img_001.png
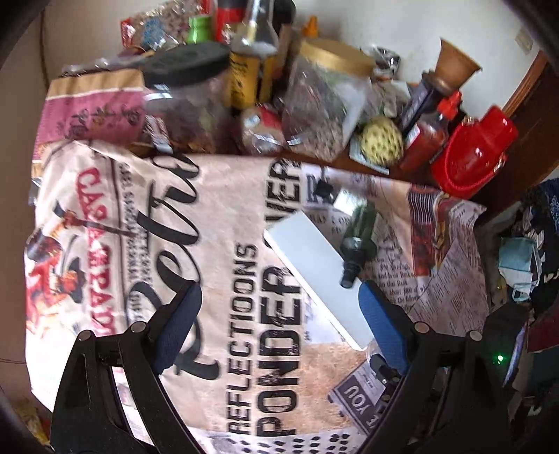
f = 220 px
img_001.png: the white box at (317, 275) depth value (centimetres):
19.5
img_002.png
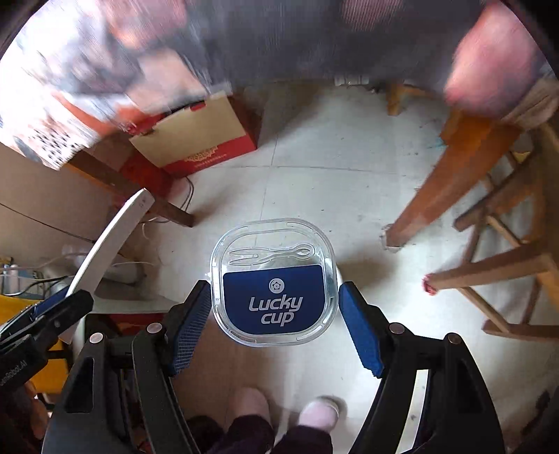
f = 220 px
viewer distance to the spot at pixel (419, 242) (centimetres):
51.0
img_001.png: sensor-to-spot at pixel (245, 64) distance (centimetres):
20.8
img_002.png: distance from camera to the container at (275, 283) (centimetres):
10.9
